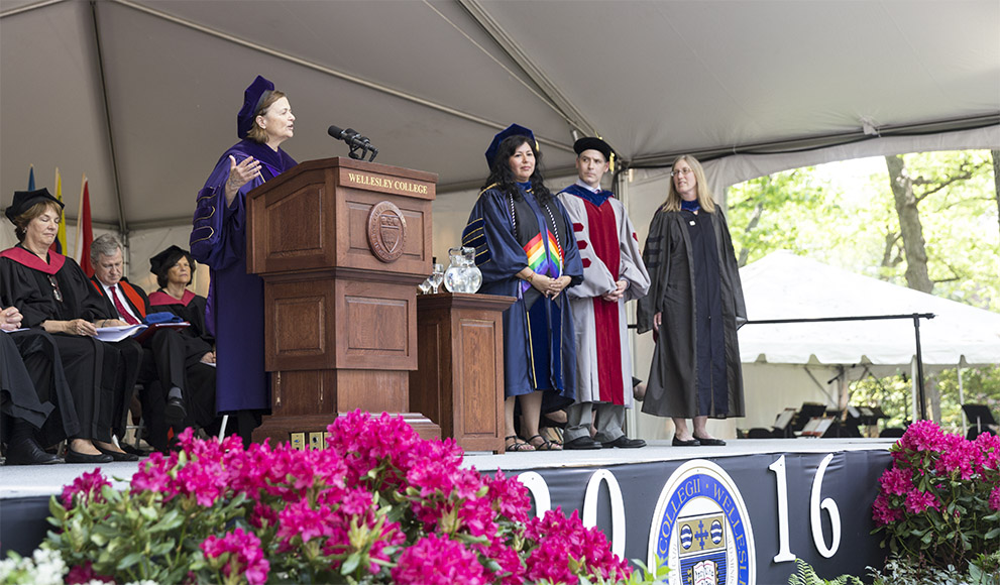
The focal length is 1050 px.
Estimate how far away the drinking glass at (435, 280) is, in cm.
454.3
